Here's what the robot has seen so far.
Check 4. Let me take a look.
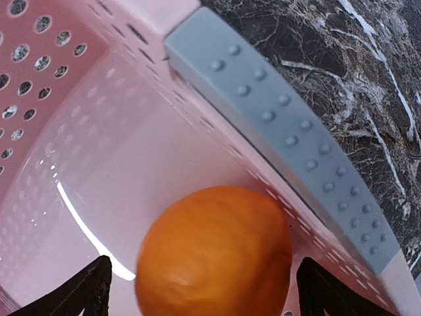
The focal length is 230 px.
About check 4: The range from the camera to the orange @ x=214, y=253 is 0.079 metres.
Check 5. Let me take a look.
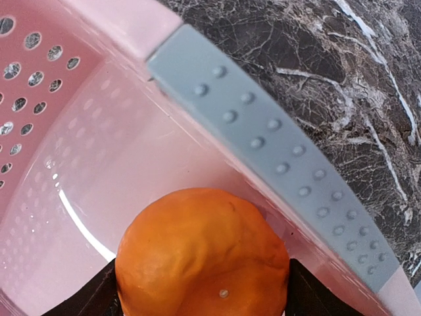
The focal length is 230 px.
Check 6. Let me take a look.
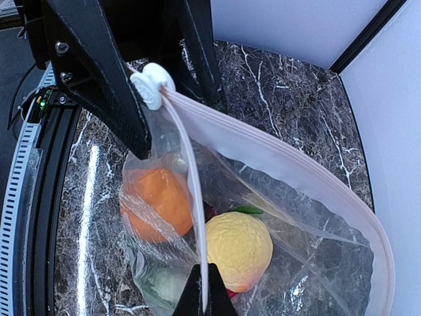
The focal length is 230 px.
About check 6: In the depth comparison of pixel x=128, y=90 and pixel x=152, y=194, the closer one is pixel x=128, y=90.
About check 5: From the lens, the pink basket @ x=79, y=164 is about 0.116 metres away.
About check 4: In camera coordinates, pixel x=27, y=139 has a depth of 0.106 metres.
